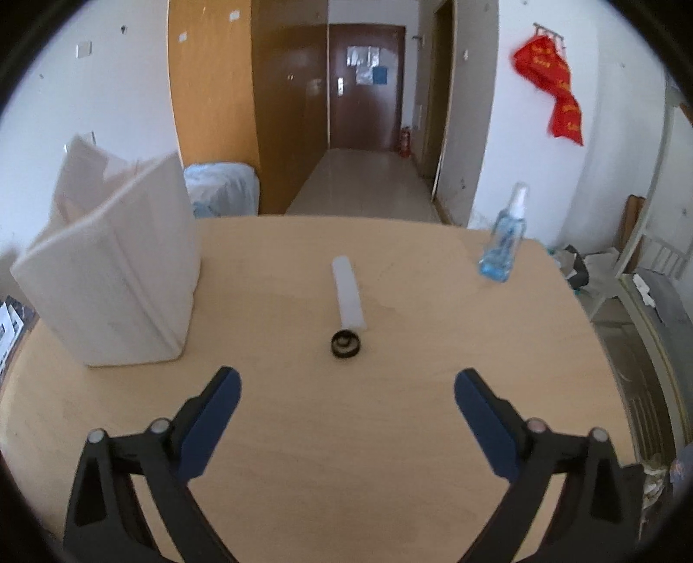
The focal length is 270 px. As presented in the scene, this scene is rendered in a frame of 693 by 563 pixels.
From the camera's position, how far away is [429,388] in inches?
8.04

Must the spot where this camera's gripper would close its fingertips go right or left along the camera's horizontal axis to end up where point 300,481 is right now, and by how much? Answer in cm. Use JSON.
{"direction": "left", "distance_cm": 3.4}

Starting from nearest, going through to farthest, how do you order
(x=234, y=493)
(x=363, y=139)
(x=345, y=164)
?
1. (x=234, y=493)
2. (x=345, y=164)
3. (x=363, y=139)

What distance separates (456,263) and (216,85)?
1.618 meters

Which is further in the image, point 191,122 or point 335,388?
point 191,122

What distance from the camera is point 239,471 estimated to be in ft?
0.494

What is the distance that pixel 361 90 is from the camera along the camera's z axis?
9.418 feet

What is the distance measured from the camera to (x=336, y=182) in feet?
8.194

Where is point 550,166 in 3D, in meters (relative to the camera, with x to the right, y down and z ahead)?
(1.174, -0.739, 1.063)

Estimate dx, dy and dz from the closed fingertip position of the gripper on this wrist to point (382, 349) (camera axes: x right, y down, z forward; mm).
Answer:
(30, 13, 105)

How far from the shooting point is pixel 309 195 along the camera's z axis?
2244mm

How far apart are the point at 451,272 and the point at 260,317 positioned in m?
0.231

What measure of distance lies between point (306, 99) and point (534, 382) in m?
2.803

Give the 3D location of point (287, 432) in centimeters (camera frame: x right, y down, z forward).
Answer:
(-4.6, 10.4, 17.8)

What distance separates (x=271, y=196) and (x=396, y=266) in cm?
158.9

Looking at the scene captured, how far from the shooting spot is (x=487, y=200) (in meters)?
1.311

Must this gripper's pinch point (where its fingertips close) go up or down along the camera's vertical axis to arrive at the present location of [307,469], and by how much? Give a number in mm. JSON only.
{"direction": "down", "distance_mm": 88}

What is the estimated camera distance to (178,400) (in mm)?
187

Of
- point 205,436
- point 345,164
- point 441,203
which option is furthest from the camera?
point 345,164

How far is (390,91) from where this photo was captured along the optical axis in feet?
9.314

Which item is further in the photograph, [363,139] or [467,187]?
[363,139]

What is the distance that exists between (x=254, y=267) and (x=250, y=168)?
135.9cm

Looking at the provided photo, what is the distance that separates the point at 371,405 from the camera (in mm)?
195

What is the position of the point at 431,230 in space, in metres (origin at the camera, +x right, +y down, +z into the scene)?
(0.128, -0.098, 0.385)

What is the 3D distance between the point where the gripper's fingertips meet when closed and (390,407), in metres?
0.089

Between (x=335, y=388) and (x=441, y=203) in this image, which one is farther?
(x=441, y=203)

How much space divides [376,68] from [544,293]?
12.593 feet
